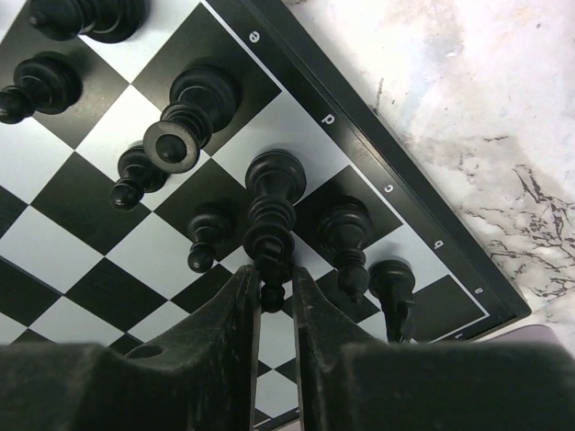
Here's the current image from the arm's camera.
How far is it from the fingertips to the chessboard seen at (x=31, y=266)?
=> roughly 9.9 cm
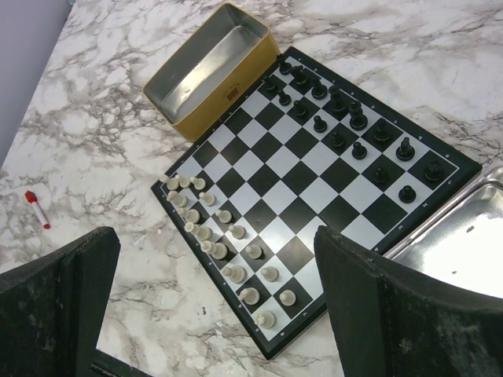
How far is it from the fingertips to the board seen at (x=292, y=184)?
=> roughly 26.6 cm
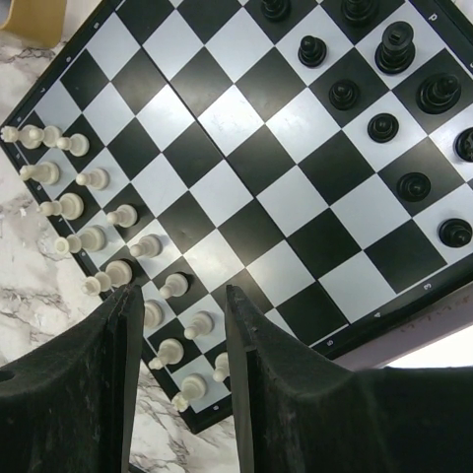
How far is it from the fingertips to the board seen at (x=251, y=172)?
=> roughly 13.8 cm
